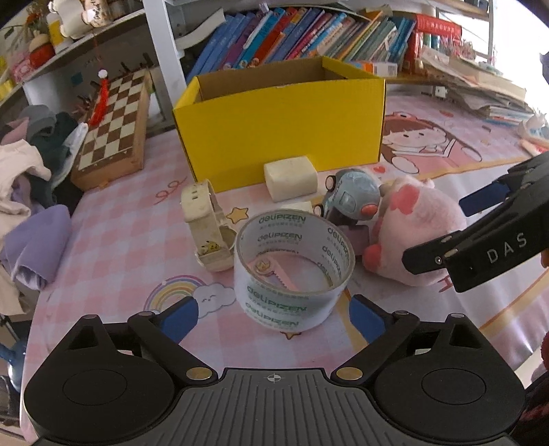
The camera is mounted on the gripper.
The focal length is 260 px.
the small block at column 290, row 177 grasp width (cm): 6
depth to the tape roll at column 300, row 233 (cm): 21
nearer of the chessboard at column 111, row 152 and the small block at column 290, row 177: small block
